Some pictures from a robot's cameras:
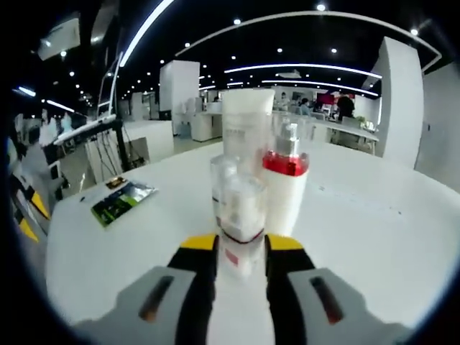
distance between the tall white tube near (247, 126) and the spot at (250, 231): 94 mm
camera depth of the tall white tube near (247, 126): 140 mm
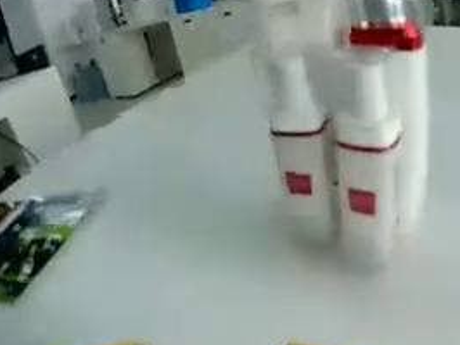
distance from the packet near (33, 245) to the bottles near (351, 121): 280 mm
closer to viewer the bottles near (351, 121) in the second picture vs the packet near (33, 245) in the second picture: the bottles
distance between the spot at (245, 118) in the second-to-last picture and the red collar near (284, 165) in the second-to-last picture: 59 mm
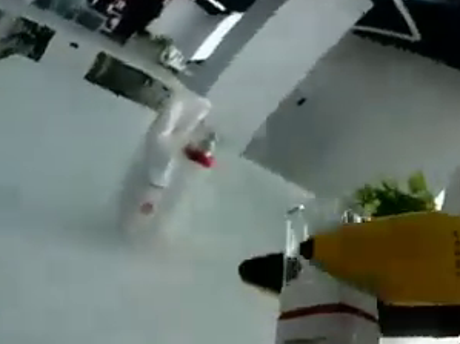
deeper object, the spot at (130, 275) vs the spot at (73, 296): the spot at (130, 275)
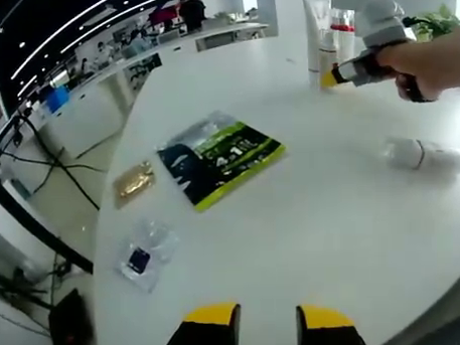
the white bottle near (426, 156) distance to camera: 160 mm
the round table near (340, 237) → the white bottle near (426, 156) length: 147 mm
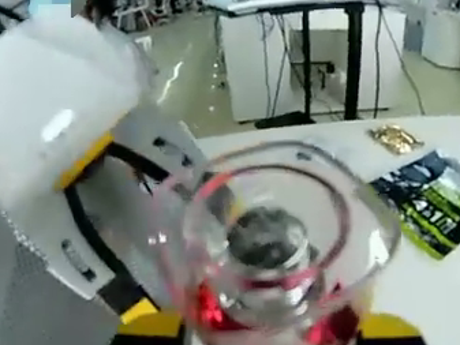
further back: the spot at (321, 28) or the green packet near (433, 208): the spot at (321, 28)
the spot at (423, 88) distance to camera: 2221 mm
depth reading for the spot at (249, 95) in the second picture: 508 mm
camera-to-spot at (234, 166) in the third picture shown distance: 1093 mm
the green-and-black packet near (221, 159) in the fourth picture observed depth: 250 mm
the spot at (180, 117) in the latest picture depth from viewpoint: 2251 mm
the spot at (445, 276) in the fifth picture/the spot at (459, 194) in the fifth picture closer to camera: the spot at (445, 276) in the fifth picture
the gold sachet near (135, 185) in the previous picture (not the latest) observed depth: 263 mm
